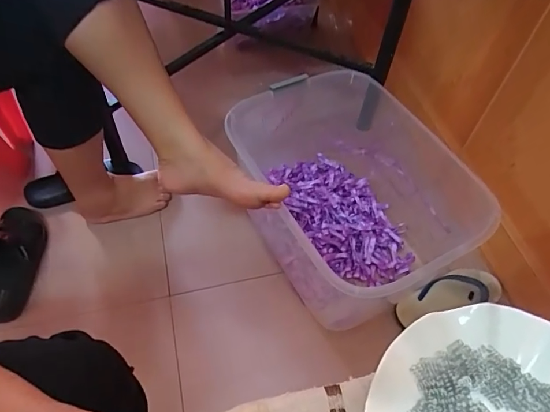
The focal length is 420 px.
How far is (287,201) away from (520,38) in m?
0.534

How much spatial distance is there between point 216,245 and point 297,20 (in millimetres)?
723

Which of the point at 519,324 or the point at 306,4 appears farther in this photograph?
the point at 306,4

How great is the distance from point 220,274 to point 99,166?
14.55 inches

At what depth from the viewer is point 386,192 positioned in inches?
39.23

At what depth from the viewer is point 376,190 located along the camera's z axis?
1.001m

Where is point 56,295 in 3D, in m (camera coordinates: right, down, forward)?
(-0.521, 0.213, 1.005)

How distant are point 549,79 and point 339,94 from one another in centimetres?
44.6

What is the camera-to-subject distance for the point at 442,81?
93.5 cm

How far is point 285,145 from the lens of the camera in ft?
3.779

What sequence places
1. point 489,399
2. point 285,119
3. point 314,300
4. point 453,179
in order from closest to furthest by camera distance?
1. point 489,399
2. point 314,300
3. point 453,179
4. point 285,119

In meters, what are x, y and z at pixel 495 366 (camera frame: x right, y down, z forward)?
(0.156, 0.114, 0.297)

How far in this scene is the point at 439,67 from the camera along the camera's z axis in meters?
0.929

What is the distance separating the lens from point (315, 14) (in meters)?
1.269

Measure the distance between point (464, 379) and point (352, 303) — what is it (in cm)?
53.7

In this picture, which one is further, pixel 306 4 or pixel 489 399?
pixel 306 4

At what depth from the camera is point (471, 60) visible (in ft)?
2.897

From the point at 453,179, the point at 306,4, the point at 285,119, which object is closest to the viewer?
the point at 453,179

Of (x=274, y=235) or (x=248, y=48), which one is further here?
(x=248, y=48)

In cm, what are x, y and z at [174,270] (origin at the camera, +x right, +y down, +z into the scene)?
(-23.9, 15.4, 100.3)

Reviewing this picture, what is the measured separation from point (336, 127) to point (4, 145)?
80.3 centimetres

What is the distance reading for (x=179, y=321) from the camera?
0.850 m

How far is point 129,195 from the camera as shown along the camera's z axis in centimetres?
91.0
